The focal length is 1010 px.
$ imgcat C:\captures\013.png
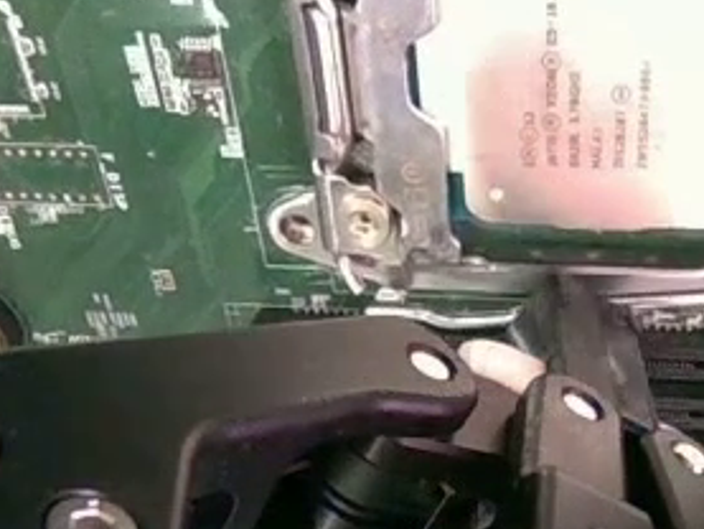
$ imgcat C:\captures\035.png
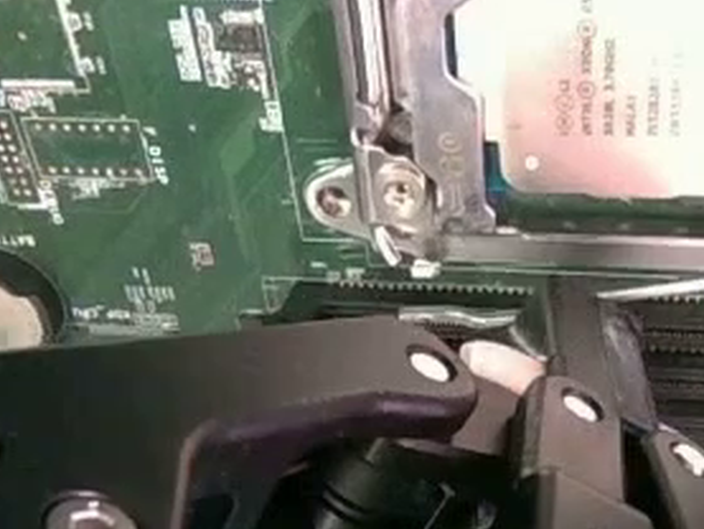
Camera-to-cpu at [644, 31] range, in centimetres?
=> 13.2
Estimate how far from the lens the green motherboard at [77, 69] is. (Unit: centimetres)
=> 16.8
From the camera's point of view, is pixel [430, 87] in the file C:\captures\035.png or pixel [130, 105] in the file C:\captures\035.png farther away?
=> pixel [130, 105] in the file C:\captures\035.png
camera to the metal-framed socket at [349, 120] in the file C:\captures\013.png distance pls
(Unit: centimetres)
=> 14.6
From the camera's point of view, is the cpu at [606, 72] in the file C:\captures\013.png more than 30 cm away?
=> nope
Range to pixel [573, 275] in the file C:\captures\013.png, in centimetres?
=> 15.3
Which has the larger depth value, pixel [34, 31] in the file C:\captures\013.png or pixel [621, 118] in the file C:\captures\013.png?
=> pixel [34, 31] in the file C:\captures\013.png
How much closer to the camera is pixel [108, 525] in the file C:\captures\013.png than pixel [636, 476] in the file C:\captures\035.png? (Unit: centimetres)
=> 4.5
